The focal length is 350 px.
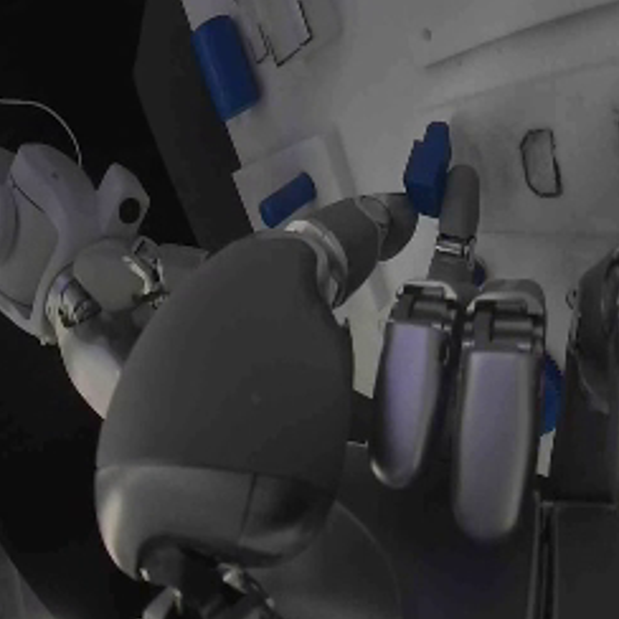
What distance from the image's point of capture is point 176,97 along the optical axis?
377mm

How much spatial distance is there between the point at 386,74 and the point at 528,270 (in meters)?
0.10

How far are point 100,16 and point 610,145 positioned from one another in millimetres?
1289

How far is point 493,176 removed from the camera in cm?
12.3

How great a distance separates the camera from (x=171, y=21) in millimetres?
303

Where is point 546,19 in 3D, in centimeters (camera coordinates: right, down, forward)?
(7.6, -7.5, 7.7)

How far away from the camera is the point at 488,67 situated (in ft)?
0.35

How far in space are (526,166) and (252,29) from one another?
17.4 cm

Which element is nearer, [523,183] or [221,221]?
[523,183]

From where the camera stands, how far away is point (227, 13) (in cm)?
21.7

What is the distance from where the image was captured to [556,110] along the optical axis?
90mm

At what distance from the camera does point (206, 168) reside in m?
0.39

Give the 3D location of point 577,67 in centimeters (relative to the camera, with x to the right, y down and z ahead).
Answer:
(8.9, -6.4, 8.0)

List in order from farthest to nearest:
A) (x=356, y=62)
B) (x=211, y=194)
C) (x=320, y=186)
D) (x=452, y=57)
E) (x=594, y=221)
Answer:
(x=211, y=194) > (x=320, y=186) > (x=356, y=62) > (x=452, y=57) > (x=594, y=221)

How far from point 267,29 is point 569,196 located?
17.2 centimetres

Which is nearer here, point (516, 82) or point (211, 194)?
point (516, 82)

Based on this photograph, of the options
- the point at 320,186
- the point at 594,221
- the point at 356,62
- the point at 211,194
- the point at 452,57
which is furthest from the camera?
the point at 211,194

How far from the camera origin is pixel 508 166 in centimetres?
11.5

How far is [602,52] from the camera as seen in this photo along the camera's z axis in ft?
0.24

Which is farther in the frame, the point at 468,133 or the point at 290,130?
the point at 290,130

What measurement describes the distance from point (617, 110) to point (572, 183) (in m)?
0.03

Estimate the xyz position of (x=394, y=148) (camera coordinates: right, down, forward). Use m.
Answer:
(0.043, -0.067, 0.166)

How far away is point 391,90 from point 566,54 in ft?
0.28
